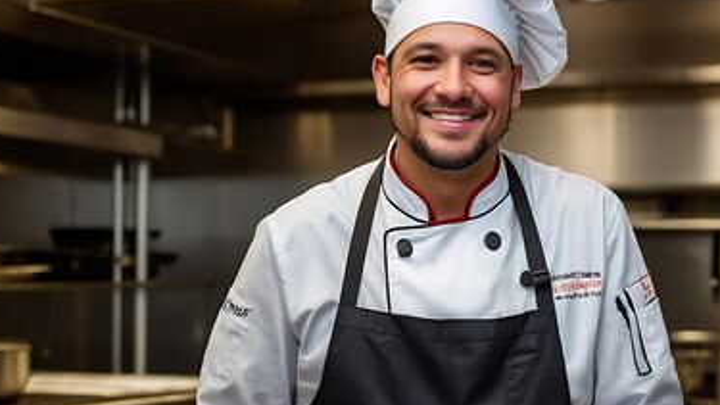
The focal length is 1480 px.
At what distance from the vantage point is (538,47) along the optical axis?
229cm

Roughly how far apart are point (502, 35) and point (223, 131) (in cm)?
342

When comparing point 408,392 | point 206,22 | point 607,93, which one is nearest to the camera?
point 408,392

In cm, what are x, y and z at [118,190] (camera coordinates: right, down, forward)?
(-75, -4, 464)

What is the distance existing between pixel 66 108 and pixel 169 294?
92 cm

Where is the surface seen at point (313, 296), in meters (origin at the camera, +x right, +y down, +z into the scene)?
(-0.07, 0.14, 2.15)

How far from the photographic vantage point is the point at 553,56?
7.54 feet

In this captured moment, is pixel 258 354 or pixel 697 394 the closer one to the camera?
pixel 258 354

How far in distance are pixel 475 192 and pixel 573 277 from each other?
195 mm

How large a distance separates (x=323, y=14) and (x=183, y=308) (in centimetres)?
176

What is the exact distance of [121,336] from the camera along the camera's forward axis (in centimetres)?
526

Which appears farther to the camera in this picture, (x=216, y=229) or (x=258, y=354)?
(x=216, y=229)

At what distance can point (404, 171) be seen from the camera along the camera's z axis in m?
2.23

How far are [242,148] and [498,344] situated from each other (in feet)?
11.4

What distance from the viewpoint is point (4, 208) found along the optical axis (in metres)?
4.83

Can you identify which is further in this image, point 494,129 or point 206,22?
point 206,22

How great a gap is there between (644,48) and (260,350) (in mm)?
3072

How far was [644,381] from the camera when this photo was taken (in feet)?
7.00

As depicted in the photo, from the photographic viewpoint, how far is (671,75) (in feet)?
15.7

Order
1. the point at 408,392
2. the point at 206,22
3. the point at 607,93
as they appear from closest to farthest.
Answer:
1. the point at 408,392
2. the point at 206,22
3. the point at 607,93

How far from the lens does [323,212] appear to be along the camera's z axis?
2211mm

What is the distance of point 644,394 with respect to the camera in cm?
213

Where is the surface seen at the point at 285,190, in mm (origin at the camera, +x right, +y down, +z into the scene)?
(-273, -42, 5407)
